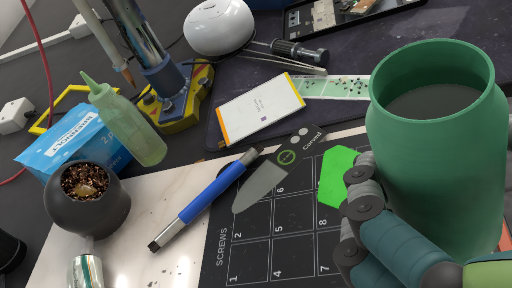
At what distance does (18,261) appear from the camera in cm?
45.1

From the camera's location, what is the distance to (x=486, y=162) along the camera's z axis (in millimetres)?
164

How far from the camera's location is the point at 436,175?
0.543 feet

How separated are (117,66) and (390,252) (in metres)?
0.390

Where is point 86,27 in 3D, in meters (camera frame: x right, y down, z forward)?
(-0.298, -0.205, 0.767)

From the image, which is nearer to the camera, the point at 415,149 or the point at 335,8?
the point at 415,149

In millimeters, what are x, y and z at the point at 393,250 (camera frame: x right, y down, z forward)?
(47, 36, 149)

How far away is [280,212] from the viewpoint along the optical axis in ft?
1.154

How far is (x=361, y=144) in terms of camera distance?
364mm

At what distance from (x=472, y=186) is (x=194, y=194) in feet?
0.906

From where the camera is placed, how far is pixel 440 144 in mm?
158

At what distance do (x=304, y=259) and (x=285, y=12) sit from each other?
13.69 inches

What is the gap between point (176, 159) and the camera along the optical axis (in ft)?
1.520

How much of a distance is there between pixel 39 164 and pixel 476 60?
41.6 cm

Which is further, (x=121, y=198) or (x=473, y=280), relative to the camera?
(x=121, y=198)

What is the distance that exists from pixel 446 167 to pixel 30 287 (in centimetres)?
39.9

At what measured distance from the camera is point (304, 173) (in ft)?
1.207

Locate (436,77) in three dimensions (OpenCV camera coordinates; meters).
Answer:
(0.080, -0.030, 0.195)

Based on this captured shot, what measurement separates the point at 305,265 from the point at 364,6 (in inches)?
12.13

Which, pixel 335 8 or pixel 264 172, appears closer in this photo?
pixel 264 172

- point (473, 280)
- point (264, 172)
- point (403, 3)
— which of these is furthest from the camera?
point (403, 3)

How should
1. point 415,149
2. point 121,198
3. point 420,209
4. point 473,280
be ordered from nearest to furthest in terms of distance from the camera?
1. point 473,280
2. point 415,149
3. point 420,209
4. point 121,198

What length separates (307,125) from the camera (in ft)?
1.321
